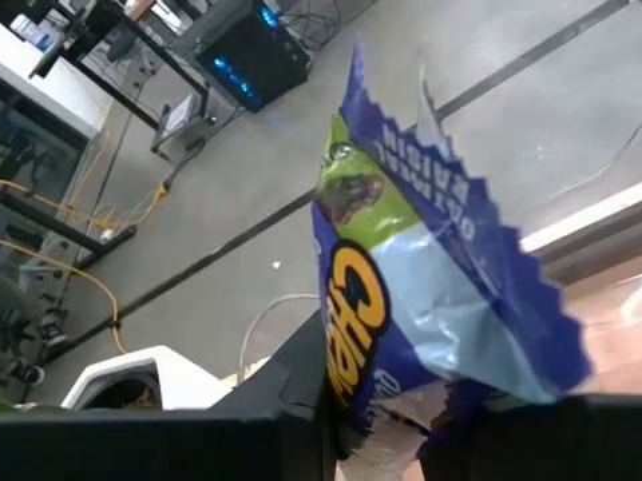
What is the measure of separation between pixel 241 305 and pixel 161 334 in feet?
1.809

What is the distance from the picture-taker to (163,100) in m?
3.479

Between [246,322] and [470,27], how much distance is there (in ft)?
5.078

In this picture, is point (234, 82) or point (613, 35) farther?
point (234, 82)

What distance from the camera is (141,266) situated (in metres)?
2.613

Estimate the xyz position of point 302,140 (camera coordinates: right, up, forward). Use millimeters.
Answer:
(-91, 505, 2190)

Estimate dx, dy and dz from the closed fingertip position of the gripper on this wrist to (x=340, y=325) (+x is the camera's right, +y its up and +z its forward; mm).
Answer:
(-9, 6, -43)

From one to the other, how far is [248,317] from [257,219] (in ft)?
1.715

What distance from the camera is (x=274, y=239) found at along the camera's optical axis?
6.280ft

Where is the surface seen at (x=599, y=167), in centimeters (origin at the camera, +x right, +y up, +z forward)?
(75.5, 19.8, 115.3)

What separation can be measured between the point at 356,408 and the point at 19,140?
4669 millimetres

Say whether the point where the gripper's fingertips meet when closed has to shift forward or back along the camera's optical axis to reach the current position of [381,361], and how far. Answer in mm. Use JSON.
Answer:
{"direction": "back", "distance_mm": 50}

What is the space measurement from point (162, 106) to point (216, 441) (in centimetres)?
376.4

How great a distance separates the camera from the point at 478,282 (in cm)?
5.4

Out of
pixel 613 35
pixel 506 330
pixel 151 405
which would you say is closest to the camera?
pixel 506 330

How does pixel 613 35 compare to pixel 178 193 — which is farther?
pixel 178 193

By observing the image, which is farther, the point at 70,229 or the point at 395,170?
the point at 70,229

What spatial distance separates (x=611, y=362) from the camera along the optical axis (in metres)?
0.210

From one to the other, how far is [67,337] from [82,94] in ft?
8.811

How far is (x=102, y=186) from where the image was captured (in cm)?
377.4

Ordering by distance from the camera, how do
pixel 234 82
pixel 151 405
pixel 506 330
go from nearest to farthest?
pixel 506 330 → pixel 151 405 → pixel 234 82

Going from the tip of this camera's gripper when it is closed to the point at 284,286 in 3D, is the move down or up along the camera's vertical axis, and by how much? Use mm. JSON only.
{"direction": "down", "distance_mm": 164}

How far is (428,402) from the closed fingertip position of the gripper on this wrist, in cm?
5.2

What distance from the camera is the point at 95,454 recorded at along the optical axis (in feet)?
0.113

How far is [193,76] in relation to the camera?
3119 millimetres

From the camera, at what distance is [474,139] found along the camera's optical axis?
148.3 centimetres

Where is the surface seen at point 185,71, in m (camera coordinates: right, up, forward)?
(-0.965, 1.203, 3.064)
